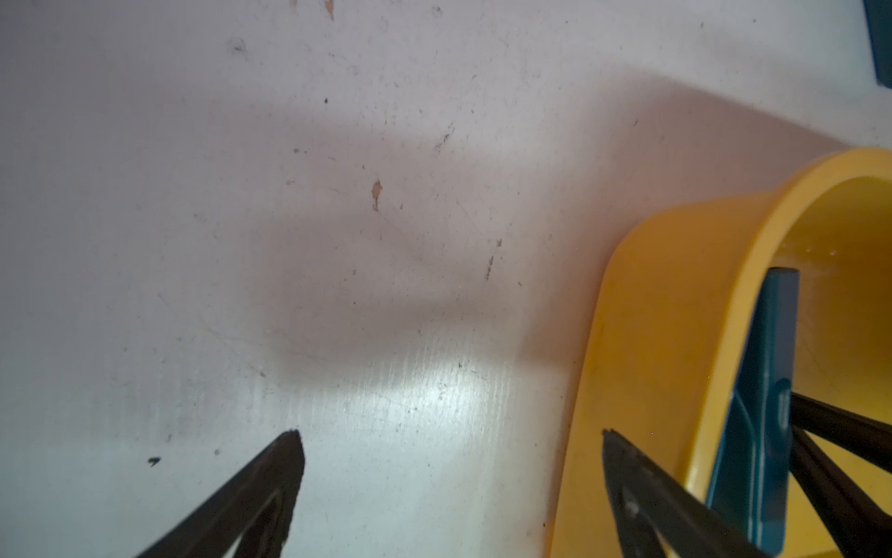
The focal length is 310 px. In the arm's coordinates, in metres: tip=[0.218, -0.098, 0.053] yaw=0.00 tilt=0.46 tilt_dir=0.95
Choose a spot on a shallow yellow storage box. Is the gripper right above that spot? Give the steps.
Shallow yellow storage box: pixel (685, 270)
Going straight down, the gripper lands at: (419, 388)
Error right in the picture ≈ 0.074 m
Error up in the picture ≈ 0.050 m
Picture right, in the arm's axes = (cos(yaw), sin(yaw)) = (cos(0.00), sin(0.00)) = (1.000, 0.000)
Picture up, in the arm's axes = (-sin(yaw), cos(yaw)) = (0.000, 1.000)
Move = error right × picture right + error up × picture up = 0.074 × (1.000, 0.000) + 0.050 × (0.000, 1.000) = (0.074, 0.050) m
New position = tip + move = (0.218, -0.098) + (0.074, 0.050) = (0.292, -0.048) m
Length of the move = √(0.074² + 0.050²) = 0.089 m
Lined up (within 0.02 m)? 0.089 ≥ 0.02, so no
